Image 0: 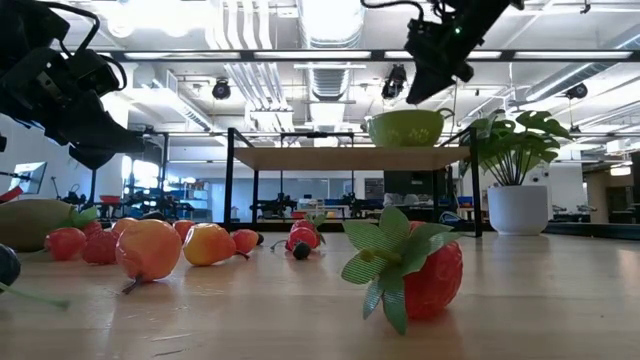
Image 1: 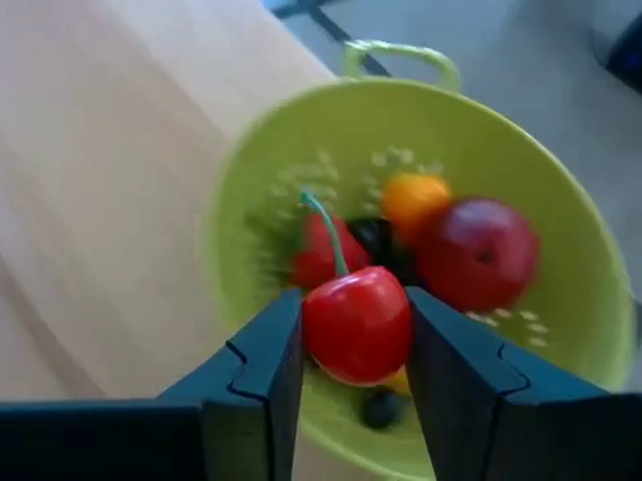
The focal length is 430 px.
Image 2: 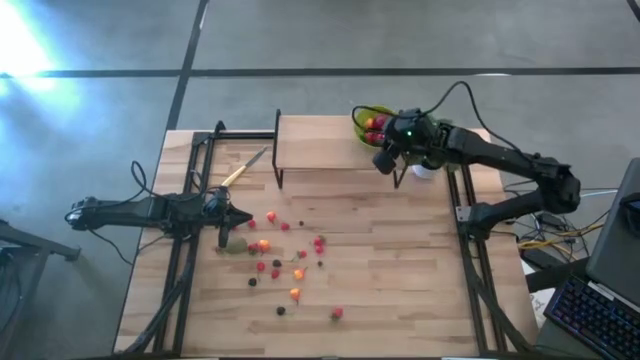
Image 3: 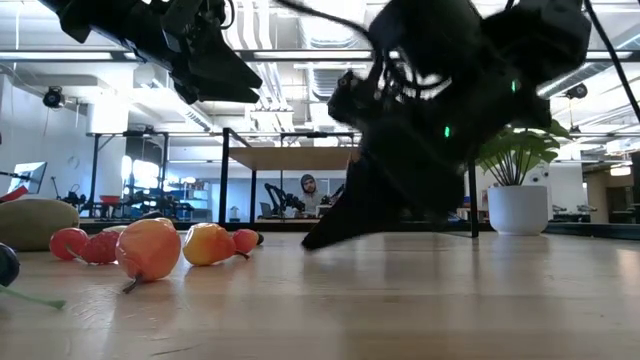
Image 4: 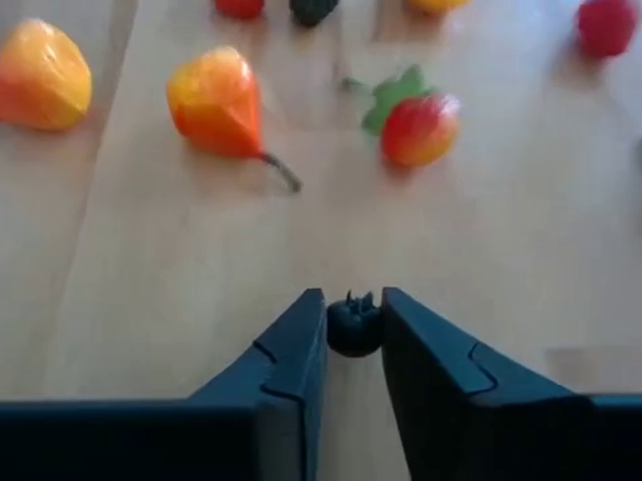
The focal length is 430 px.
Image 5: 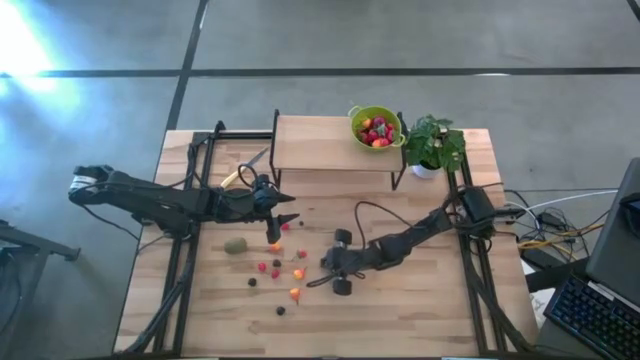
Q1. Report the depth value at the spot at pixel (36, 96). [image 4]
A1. About 13.1 cm

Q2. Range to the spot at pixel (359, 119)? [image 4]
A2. About 15.5 cm

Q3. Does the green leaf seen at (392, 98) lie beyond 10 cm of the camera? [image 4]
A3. Yes

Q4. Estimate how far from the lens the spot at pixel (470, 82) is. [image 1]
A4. About 191.6 cm

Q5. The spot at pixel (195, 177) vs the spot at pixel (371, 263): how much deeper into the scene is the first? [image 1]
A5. About 3.8 cm

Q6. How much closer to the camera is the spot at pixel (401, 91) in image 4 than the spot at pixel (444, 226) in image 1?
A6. 2.7 cm

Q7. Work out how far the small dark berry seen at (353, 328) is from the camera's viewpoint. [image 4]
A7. About 10.4 cm

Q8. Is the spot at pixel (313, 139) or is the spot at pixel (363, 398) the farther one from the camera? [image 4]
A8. The spot at pixel (313, 139)

